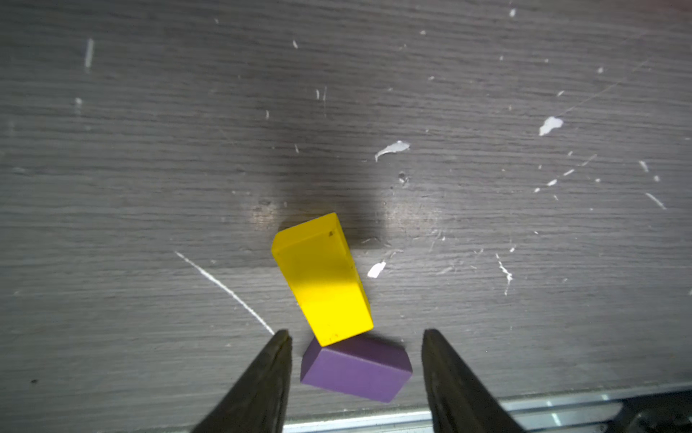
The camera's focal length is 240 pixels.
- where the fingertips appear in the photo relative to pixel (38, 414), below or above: Above
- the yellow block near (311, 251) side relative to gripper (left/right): Left
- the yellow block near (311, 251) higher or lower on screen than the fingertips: Higher
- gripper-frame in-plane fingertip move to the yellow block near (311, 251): Left: 0.017 m, then up: 0.027 m
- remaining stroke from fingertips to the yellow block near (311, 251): 0.022 m
